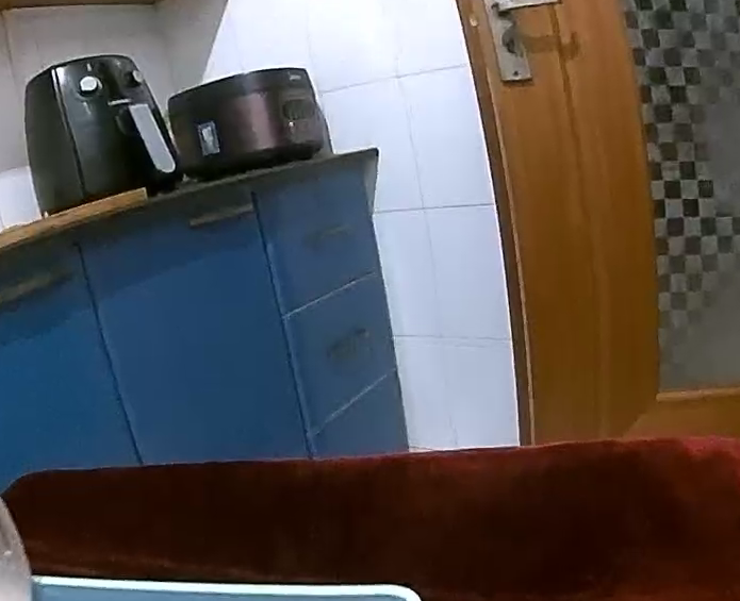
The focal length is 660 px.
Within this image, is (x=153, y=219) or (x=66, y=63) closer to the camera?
(x=153, y=219)

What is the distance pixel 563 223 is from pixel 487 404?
61.1 cm

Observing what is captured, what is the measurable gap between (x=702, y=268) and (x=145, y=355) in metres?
0.915

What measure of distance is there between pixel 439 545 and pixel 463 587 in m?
0.040

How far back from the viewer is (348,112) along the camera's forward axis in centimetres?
144.5

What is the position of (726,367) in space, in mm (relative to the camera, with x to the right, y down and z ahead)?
(650, 81, 1063)

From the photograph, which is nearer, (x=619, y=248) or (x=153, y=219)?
(x=153, y=219)

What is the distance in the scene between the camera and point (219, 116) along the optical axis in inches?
49.84

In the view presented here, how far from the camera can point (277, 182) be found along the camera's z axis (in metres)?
1.185

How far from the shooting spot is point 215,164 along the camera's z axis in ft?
4.247

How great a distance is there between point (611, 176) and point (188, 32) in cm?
110.8

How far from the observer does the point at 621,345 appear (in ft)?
3.500

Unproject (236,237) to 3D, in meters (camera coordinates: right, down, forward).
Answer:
(-0.219, -0.110, 1.087)

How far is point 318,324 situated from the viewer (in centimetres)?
129.5

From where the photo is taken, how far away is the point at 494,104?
3.237 feet

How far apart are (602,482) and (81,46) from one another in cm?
148.4

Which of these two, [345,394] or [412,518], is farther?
[345,394]

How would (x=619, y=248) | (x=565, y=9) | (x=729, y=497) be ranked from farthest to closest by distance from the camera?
(x=619, y=248) > (x=565, y=9) > (x=729, y=497)

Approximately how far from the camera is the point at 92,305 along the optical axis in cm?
82.5

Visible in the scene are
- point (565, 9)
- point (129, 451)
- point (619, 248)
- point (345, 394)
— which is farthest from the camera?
point (345, 394)

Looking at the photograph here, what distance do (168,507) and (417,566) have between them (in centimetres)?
18.8

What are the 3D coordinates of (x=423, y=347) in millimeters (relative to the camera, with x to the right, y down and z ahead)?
(125, 108, 1543)

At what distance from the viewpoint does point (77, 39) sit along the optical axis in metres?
1.369
